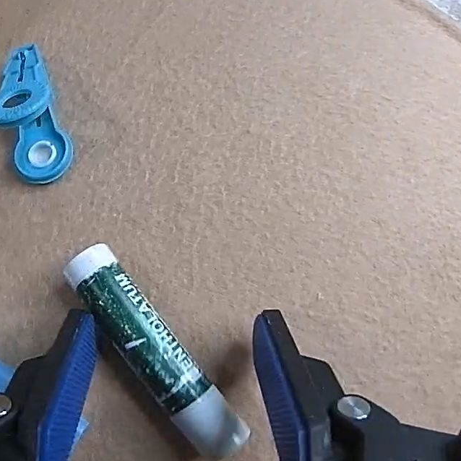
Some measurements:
**gripper aperture needed for the green tube?**
1.6 centimeters or so.

**Tell me the distance between the camera and the blue clip.**
I'd estimate 12.0 centimeters.

